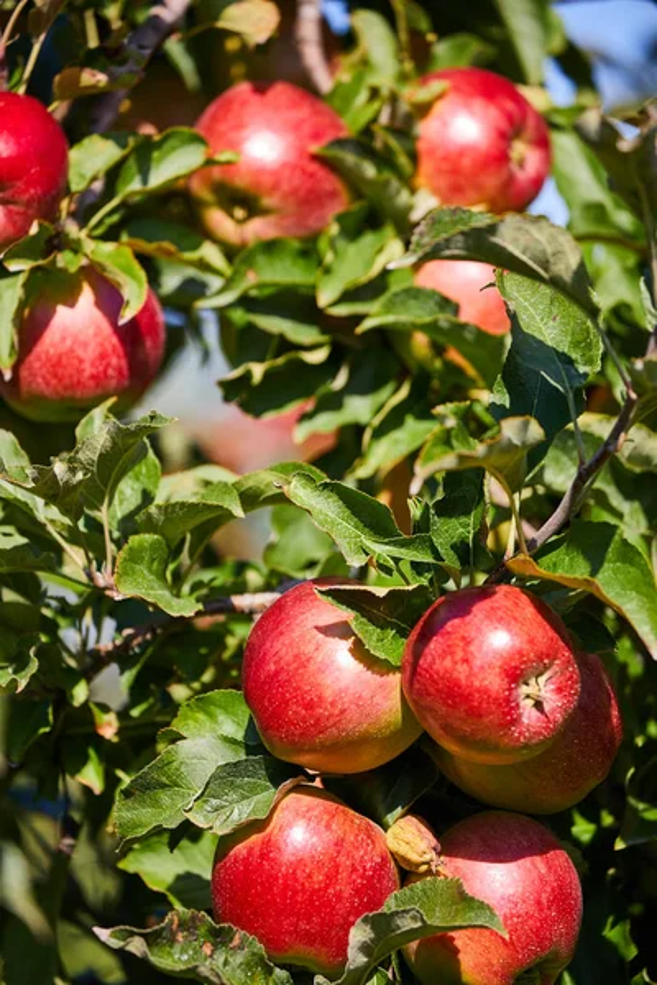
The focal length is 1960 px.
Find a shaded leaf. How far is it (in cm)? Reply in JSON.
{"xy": [199, 951], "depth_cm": 75.7}
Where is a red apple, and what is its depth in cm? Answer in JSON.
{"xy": [322, 688], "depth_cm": 77.7}
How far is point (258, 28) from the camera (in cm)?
110.1
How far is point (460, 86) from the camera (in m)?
1.127
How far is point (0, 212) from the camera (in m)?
0.949
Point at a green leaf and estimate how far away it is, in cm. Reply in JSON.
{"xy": [506, 248], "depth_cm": 70.9}
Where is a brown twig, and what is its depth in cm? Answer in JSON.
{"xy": [173, 621], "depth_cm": 94.5}
